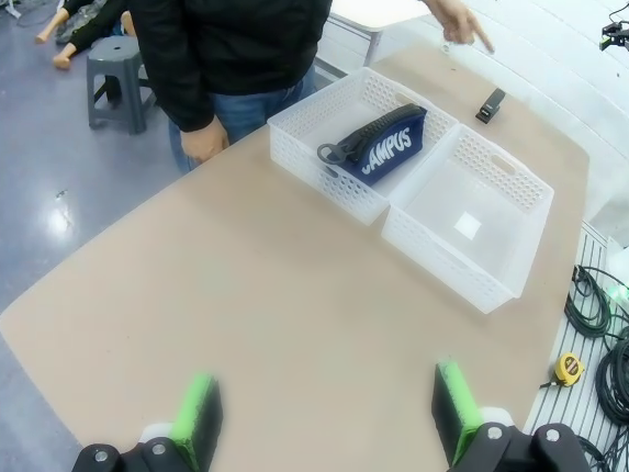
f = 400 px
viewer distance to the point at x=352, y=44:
234.1 cm
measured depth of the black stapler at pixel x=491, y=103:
81.9 cm
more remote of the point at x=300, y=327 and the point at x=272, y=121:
the point at x=272, y=121
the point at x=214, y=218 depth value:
52.5 cm
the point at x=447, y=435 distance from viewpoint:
11.6 cm
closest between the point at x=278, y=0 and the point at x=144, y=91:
the point at x=278, y=0
